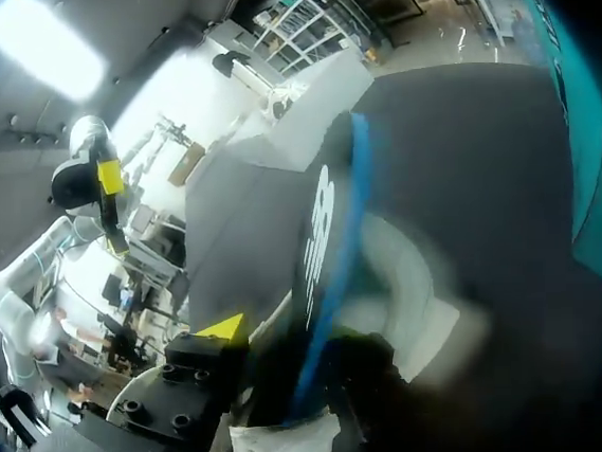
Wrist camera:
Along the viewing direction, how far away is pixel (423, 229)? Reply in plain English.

Roughly 18.1 centimeters.

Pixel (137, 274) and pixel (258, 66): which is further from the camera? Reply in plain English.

Pixel (258, 66), by depth.

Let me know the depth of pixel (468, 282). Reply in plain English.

About 12.9 centimeters from the camera.

